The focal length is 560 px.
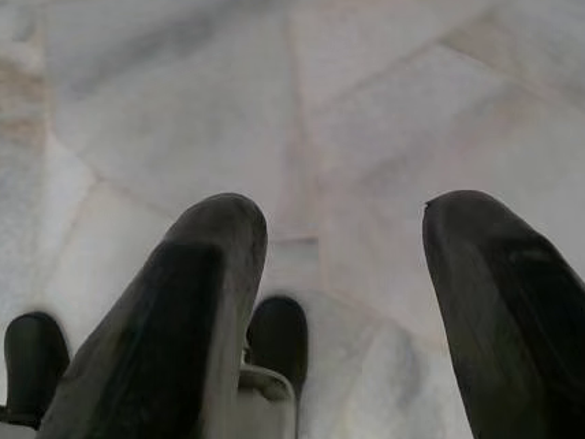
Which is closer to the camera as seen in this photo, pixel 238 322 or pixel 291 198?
pixel 238 322

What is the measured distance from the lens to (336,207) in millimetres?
654

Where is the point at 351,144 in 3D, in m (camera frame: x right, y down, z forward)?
(0.071, -0.090, 0.654)

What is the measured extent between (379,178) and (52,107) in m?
0.412

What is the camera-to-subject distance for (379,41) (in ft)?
2.140

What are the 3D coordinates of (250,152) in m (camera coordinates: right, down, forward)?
(-0.051, -0.081, 0.663)

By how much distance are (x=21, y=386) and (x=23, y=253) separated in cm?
15.3

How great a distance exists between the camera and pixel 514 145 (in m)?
0.639

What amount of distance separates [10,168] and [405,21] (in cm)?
51.8

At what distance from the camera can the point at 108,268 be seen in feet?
2.212

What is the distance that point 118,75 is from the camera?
67.7 cm

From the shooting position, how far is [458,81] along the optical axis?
0.645 m

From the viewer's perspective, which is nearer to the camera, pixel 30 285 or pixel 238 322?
pixel 238 322

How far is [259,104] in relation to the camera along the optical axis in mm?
663

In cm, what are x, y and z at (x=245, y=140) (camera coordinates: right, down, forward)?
(-5.8, -9.6, 66.4)

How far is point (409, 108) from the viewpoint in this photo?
2.129 feet

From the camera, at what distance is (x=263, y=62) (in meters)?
0.663

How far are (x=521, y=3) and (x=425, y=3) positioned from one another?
4.63 inches

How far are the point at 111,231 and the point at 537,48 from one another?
0.562 metres

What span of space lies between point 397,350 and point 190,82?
1.324 ft
